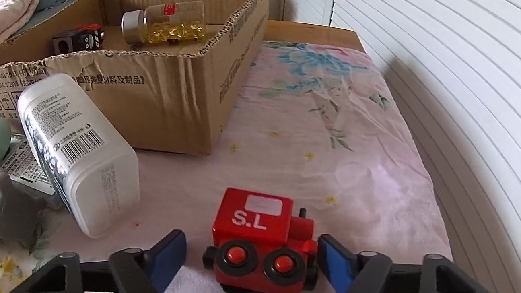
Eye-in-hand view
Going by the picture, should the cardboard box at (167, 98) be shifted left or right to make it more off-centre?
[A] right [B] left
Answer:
B
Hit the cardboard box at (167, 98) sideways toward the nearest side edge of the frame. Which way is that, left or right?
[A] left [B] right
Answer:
A
